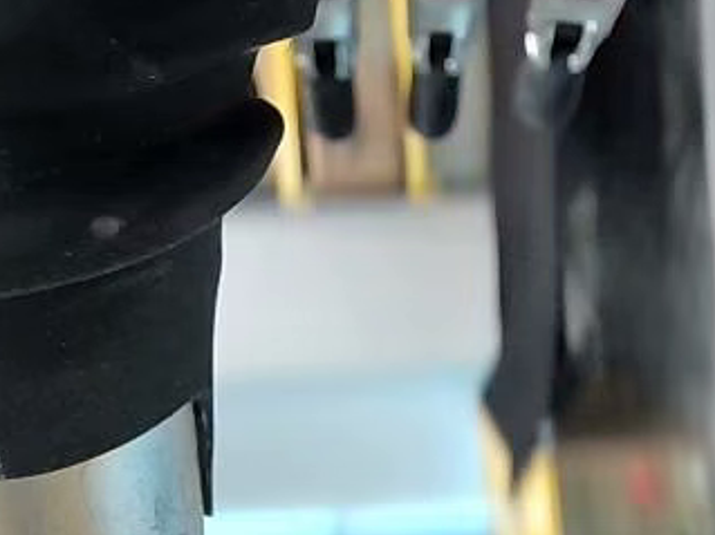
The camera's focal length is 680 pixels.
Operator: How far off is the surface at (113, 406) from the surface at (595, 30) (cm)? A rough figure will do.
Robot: I get 13 centimetres.
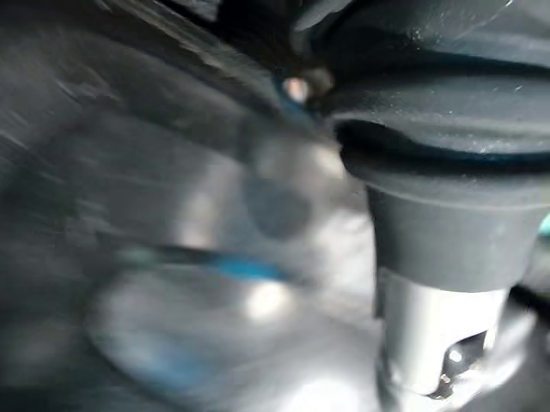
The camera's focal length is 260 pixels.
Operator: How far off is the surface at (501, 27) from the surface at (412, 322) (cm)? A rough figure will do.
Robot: I get 9 centimetres.
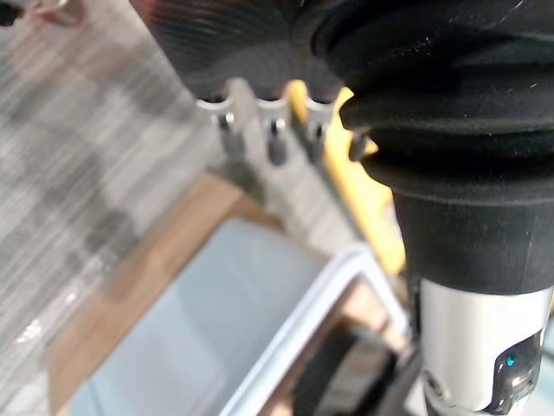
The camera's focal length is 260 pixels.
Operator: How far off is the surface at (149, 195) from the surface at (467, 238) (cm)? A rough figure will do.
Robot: I get 64 centimetres.
